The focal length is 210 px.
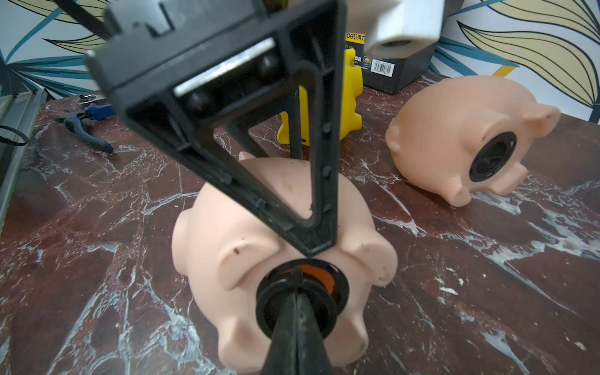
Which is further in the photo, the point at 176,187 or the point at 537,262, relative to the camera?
the point at 176,187

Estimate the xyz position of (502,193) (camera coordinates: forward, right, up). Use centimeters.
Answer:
(19.2, 18.9, -0.7)

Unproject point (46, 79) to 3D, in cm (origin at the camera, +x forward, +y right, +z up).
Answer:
(43.8, -51.9, 20.5)

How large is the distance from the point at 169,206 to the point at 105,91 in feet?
0.667

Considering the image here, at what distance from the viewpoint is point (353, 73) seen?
22.7cm

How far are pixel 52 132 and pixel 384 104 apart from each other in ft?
1.789

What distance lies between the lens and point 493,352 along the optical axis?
0.459 feet

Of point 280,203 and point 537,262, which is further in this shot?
point 537,262

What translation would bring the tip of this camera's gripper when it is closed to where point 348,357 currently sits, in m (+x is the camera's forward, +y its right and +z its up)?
(0.015, 0.028, -0.034)

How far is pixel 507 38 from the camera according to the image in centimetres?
37.9

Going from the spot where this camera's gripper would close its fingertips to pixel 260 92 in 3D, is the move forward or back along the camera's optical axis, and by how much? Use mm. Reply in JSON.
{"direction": "back", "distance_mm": 35}

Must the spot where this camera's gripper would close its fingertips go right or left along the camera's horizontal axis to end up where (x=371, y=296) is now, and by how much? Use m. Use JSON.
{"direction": "right", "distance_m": 0.059}

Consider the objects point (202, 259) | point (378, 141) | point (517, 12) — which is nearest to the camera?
point (202, 259)

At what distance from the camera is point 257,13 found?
0.051m

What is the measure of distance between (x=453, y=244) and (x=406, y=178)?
0.071m

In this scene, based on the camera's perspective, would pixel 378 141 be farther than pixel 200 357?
Yes

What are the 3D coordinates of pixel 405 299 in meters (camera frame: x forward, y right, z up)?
(0.162, 0.085, -0.082)

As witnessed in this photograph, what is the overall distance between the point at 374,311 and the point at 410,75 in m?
0.400

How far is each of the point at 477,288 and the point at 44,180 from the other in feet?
1.547

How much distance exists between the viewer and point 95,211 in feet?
0.742

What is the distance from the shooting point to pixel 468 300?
161mm

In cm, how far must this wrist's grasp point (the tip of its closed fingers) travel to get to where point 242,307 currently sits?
2.5

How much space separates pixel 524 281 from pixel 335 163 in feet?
0.690

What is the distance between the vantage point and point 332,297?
0.097 metres

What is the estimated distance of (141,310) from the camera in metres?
0.161

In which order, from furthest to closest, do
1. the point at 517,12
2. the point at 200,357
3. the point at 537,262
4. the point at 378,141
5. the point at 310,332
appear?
the point at 517,12 > the point at 378,141 > the point at 537,262 > the point at 200,357 > the point at 310,332

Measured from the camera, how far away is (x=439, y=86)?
18.5cm
